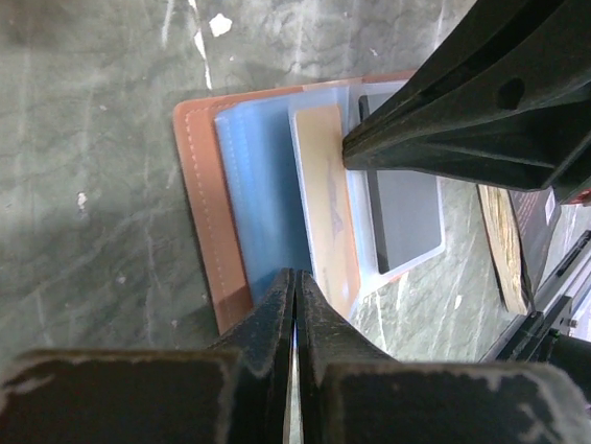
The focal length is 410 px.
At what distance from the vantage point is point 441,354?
0.284m

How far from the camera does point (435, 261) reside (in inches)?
10.30

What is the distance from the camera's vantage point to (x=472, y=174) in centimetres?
16.0

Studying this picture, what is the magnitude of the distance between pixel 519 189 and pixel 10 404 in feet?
0.555

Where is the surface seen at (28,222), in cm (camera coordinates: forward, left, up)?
(10.6, 6.9, 0.0)

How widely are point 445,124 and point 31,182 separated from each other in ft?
0.395

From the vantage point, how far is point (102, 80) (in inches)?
4.52

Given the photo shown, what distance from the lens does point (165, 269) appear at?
0.440 feet

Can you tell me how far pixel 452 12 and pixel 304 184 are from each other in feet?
0.557

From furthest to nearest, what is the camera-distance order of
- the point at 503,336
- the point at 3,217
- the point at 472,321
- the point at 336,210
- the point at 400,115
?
the point at 503,336 > the point at 472,321 > the point at 336,210 > the point at 400,115 > the point at 3,217

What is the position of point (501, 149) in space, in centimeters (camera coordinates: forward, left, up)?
(14.1, -7.2, 2.5)

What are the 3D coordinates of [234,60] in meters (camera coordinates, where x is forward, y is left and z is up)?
(0.143, 0.021, 0.056)

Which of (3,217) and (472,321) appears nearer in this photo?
(3,217)

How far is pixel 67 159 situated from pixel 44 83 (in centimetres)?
2.0

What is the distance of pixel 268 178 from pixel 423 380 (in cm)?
11.7

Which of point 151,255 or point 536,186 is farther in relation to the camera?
point 536,186

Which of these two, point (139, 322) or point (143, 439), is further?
point (139, 322)

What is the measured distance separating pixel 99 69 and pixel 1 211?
4.6 cm

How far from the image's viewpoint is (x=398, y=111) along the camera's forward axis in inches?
5.83

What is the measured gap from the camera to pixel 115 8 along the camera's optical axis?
0.115m

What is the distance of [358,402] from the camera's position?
0.036 meters

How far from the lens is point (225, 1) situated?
13.8cm

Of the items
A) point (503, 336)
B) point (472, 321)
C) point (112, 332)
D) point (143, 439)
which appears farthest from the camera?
point (503, 336)
